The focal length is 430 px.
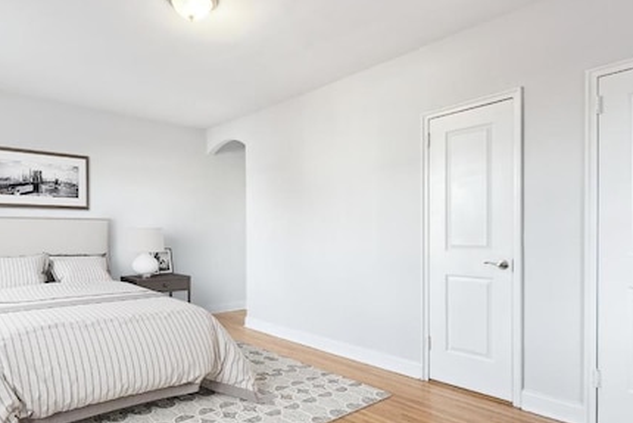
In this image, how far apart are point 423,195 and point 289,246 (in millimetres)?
1666

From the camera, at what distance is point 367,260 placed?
3933 mm

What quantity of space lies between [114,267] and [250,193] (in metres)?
1.86

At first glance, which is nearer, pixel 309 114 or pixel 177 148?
pixel 309 114

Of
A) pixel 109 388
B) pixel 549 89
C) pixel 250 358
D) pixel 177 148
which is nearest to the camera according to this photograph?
pixel 109 388

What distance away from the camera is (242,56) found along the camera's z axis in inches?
141

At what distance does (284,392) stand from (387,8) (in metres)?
2.66

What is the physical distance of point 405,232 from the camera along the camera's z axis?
3676 millimetres

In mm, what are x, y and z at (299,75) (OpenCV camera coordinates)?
(-182, -1223, 4071)

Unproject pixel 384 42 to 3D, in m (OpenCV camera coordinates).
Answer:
(0.48, -1.26, 3.47)

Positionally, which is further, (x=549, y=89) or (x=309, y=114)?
(x=309, y=114)

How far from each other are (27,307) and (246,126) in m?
3.26

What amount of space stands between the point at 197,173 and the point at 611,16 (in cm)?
447

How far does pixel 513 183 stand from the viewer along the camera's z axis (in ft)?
10.2

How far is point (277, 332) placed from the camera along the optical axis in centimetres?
472

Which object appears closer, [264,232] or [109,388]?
[109,388]

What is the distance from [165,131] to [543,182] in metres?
4.27

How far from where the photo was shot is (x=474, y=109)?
10.9 feet

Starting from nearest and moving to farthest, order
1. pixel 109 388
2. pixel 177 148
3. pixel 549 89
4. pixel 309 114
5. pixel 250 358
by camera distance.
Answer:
pixel 109 388 < pixel 549 89 < pixel 250 358 < pixel 309 114 < pixel 177 148

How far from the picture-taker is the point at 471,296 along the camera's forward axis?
329cm

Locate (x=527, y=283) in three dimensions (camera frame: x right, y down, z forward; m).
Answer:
(1.34, 0.48, 3.01)

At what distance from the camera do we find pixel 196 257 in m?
5.74

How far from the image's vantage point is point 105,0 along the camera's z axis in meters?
2.63
